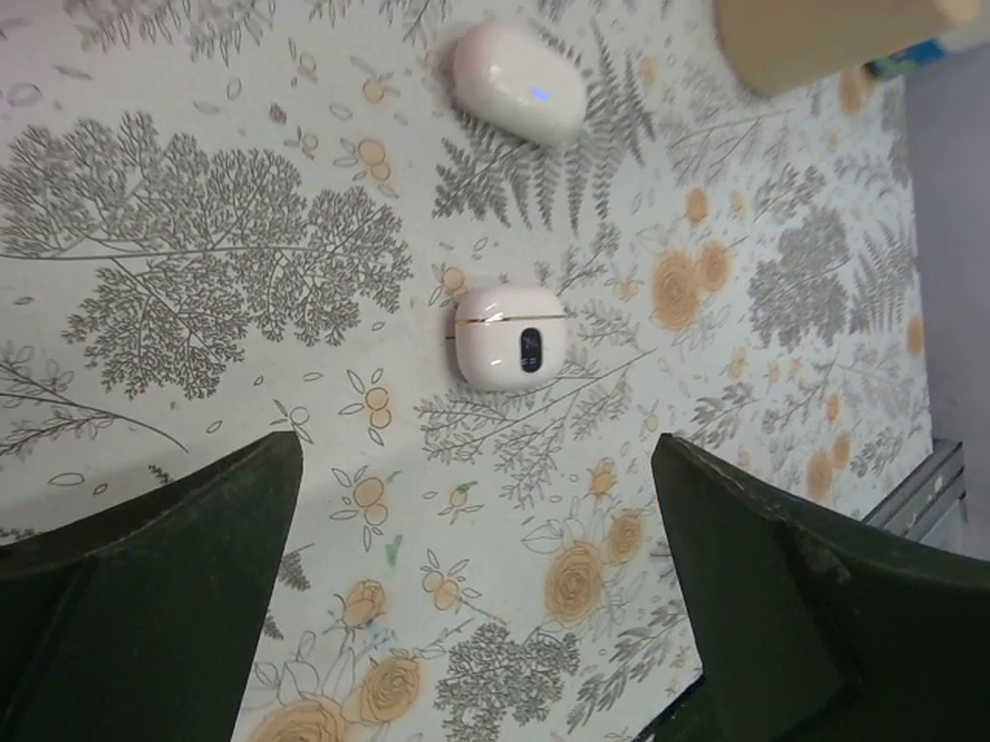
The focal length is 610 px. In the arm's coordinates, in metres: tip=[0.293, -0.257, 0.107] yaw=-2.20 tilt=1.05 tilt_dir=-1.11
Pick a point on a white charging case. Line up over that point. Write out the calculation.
White charging case: at (511, 328)
Where the gripper would land: (317, 424)
Error right in the picture: about 0.073 m
Error up in the picture: about 0.038 m
Picture right, in the arm's axes = (cos(yaw), sin(yaw)) = (cos(-2.20), sin(-2.20)) = (-0.589, -0.808)
Picture up, in the arm's axes = (-sin(yaw), cos(yaw)) = (0.808, -0.589)
Move = error right * picture right + error up * picture up = 0.073 * (-0.589, -0.808) + 0.038 * (0.808, -0.589) = (-0.012, -0.081) m
Target = tip + move = (0.293, -0.257) + (-0.012, -0.081) = (0.281, -0.338) m
Distance to move = sqrt((-0.012)^2 + (-0.081)^2) = 0.082 m
Lined up before the move (within 0.02 m)? 0.082 >= 0.02, so no
